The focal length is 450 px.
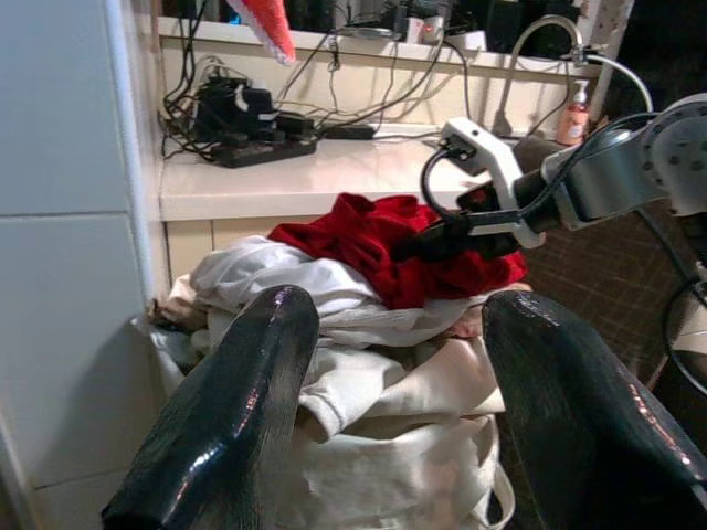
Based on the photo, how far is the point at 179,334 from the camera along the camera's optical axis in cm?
37.7

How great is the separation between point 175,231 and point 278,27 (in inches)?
12.19

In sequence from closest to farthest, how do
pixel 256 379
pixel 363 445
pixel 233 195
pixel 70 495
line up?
pixel 256 379 → pixel 363 445 → pixel 70 495 → pixel 233 195

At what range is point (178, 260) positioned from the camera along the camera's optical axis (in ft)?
2.113

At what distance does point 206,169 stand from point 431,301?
53.3 centimetres

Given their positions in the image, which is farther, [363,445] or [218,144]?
[218,144]

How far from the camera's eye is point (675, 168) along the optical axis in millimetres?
277

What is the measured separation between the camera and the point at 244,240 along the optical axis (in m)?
0.393

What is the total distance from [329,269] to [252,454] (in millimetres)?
300

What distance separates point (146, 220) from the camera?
38.5 centimetres

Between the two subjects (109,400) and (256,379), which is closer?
(256,379)

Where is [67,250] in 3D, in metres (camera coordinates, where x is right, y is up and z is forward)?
(-0.232, 0.012, 0.360)

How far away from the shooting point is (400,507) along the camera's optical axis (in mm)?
335

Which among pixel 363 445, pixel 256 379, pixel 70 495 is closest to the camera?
pixel 256 379

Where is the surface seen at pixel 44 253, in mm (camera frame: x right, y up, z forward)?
(-247, 9, 354)

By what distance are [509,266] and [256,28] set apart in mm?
360

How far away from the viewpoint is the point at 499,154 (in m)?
0.363

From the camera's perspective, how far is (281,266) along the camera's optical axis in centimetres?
36.1

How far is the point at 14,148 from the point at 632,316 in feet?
2.338

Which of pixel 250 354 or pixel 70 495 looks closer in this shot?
pixel 250 354

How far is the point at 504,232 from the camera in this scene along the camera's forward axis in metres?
0.339

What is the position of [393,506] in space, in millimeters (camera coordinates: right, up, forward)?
(27, -179, 332)

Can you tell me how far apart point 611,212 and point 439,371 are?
16.6cm
